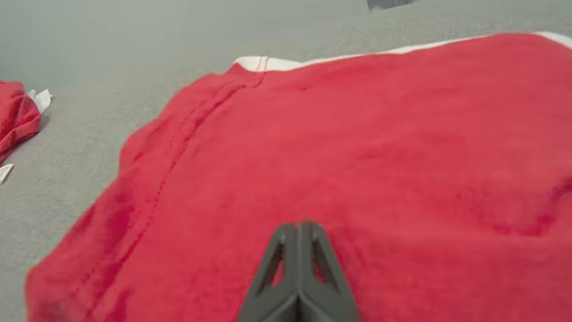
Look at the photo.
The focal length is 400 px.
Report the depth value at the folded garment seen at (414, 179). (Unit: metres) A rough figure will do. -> 0.11
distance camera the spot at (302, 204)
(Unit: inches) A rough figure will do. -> 4
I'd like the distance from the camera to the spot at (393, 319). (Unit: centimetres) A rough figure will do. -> 9
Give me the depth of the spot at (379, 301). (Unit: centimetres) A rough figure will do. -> 9
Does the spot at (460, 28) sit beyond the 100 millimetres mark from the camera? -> yes
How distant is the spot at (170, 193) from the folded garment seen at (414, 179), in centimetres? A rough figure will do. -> 8
